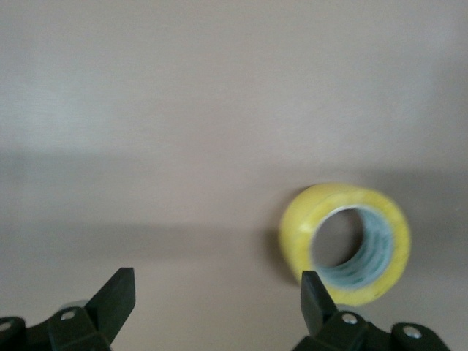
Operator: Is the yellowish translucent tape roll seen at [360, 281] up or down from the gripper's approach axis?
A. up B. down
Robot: B.
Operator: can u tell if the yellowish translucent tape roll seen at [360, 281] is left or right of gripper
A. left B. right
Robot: B.
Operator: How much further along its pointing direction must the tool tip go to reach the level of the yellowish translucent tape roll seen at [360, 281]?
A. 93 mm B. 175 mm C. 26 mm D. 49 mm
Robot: A.
